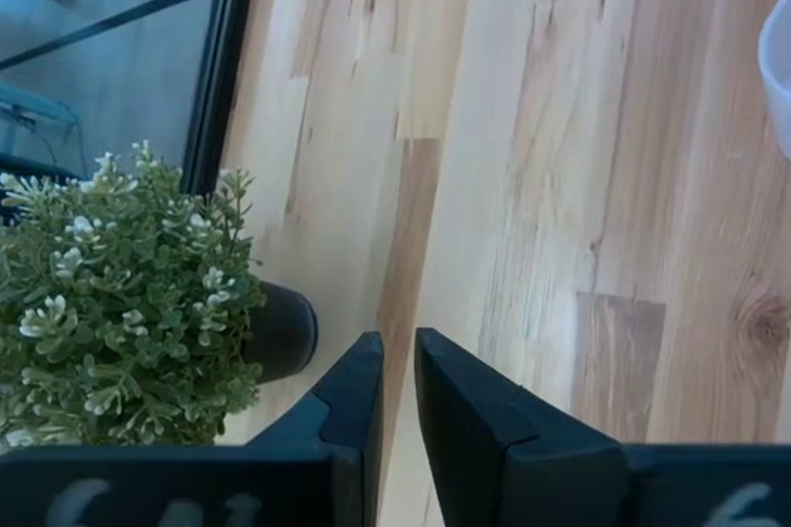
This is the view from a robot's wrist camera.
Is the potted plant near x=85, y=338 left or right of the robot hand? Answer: left
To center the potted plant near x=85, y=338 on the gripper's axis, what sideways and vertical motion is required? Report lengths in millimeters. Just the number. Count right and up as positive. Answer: (-118, -38)
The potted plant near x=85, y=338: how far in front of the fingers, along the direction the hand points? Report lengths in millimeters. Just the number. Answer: 76
